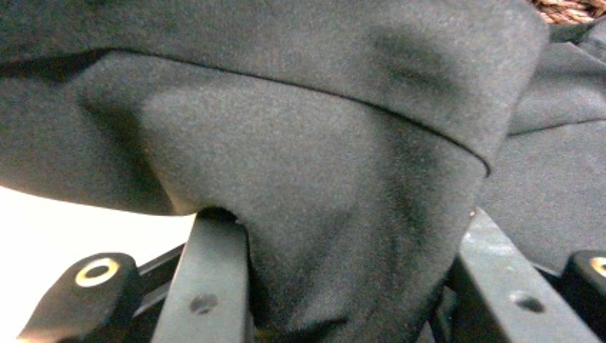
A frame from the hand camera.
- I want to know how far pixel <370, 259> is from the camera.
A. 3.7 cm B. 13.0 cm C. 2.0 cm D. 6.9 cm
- D
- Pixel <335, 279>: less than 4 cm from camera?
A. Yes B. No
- B
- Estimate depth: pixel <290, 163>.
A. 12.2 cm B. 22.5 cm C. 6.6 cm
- C
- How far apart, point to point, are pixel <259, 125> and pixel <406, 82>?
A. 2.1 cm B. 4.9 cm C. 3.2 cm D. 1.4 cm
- C
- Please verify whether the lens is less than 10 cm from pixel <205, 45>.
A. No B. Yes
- B
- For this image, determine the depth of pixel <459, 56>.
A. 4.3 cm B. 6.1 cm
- B
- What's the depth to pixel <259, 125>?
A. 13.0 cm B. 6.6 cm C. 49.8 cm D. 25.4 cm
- B
